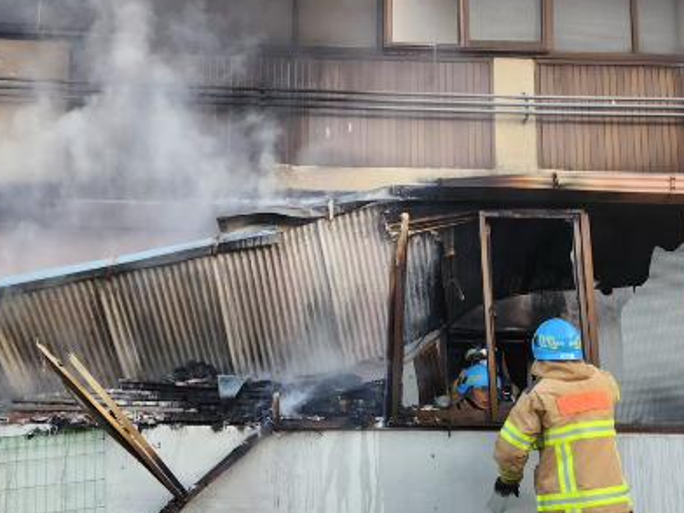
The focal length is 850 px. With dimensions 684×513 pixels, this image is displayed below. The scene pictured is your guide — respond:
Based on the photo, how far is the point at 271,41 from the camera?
30.1ft

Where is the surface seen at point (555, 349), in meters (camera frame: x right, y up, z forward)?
(1.33, -0.58, 5.39)

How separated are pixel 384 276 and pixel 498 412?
5.39 ft

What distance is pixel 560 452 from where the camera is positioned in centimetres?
520

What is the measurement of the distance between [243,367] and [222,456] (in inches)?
61.3

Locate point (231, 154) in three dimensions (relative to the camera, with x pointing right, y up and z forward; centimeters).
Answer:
(-119, 109, 894)

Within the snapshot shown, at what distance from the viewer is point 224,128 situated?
8968 mm

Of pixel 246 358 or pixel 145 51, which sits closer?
pixel 246 358

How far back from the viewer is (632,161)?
9139 millimetres

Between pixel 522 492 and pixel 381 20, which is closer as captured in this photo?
pixel 522 492

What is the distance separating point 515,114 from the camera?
915 cm

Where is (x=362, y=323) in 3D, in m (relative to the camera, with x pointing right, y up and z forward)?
(0.17, -0.60, 7.64)

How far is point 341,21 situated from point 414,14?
81cm

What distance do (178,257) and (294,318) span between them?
1.17 metres

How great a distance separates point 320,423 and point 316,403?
816 mm

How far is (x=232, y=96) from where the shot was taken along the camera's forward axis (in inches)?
353

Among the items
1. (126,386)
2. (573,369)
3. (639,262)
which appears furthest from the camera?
(639,262)

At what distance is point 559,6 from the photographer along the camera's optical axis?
9.40 metres

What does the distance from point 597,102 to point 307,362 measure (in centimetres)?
423

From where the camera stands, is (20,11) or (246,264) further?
(20,11)

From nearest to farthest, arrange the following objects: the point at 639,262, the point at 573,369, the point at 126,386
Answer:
the point at 573,369 → the point at 126,386 → the point at 639,262

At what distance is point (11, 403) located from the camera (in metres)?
6.94

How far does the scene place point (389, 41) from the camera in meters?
9.18
